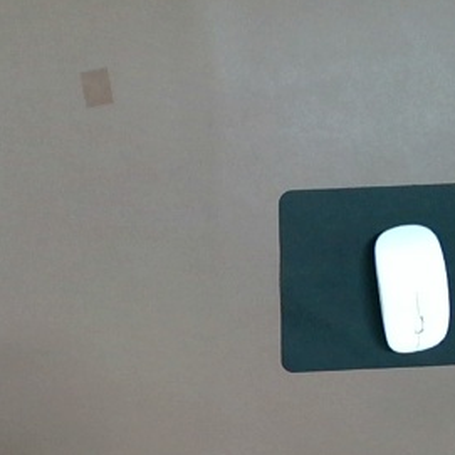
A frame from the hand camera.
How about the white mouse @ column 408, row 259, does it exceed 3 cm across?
Yes.

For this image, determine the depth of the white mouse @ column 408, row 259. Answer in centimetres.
~55.6 cm.

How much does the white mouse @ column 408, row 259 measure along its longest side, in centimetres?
~11.0 cm.

